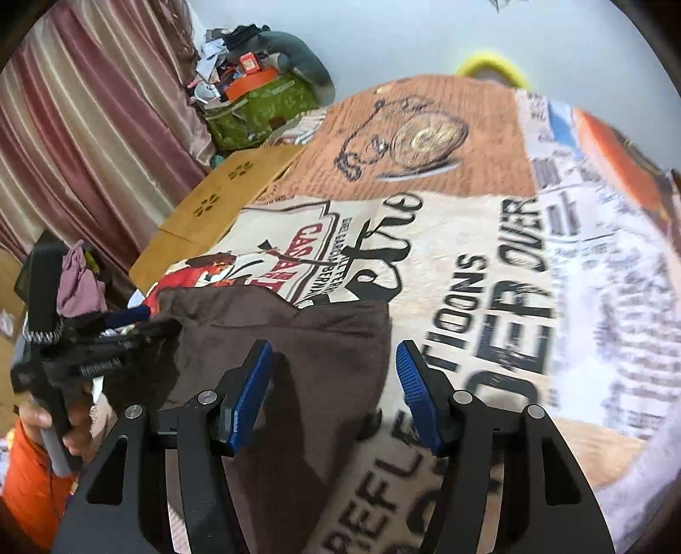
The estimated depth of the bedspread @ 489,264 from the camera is 6.1 inches.
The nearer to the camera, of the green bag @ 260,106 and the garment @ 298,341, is the garment.
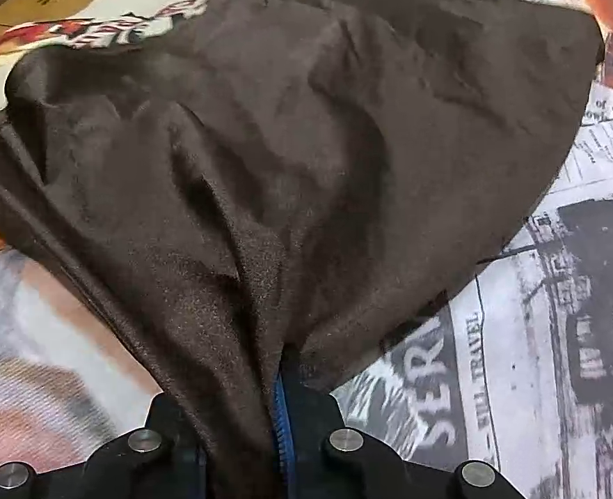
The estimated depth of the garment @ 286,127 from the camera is 6.2 inches.
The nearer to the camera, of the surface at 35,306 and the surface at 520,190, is the surface at 35,306.
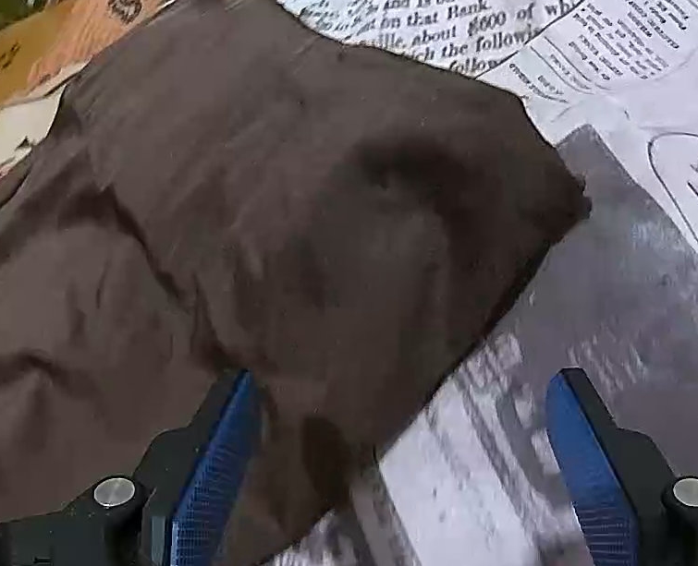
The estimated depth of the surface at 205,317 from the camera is 7.0 inches.
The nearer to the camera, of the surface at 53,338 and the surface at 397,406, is the surface at 397,406.
